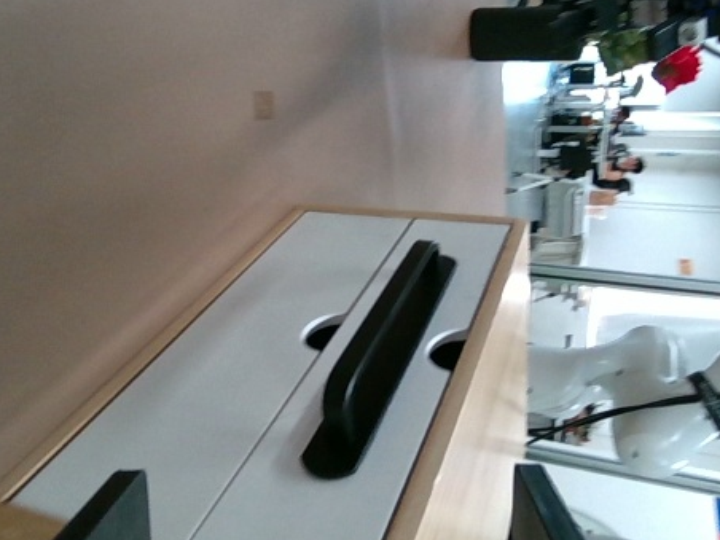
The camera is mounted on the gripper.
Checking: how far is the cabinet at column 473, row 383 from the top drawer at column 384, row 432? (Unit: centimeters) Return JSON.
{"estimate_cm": 6.0}
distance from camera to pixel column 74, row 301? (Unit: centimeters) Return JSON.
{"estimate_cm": 34.3}
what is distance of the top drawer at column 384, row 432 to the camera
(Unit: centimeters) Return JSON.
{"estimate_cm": 30.9}
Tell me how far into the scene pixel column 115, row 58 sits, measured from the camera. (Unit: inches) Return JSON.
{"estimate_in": 13.8}
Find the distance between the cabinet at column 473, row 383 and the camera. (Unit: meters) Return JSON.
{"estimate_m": 0.337}
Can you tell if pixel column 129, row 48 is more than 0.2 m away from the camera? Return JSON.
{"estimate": true}
